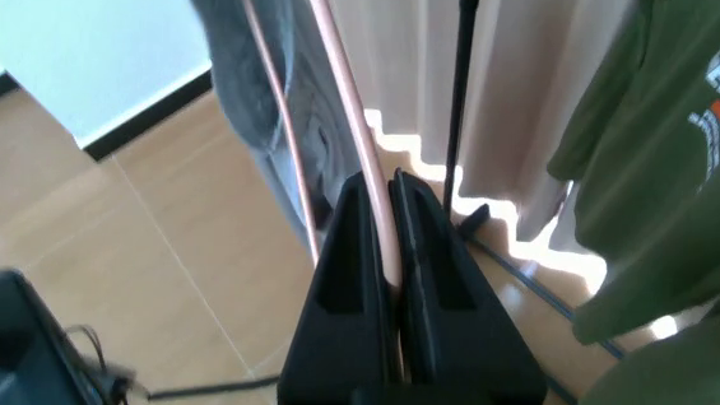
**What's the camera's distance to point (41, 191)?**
1.55 meters

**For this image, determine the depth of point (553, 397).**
0.95 meters

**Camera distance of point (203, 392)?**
1.08 meters

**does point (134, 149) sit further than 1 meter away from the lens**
yes

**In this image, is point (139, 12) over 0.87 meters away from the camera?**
yes

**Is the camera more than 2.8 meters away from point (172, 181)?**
no

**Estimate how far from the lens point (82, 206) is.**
1.47 meters

